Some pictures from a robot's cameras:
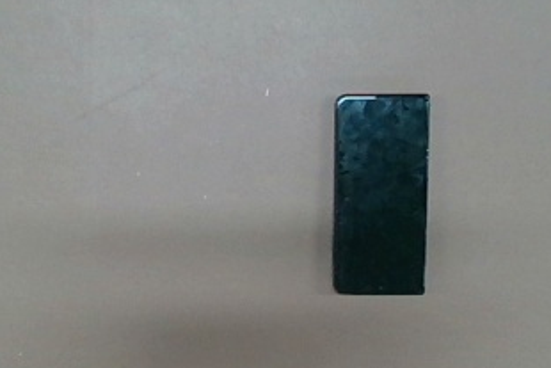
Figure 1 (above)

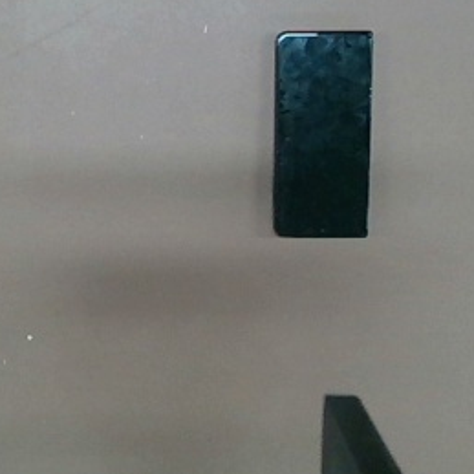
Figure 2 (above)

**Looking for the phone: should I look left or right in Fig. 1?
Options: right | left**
right

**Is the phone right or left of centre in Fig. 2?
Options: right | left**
right

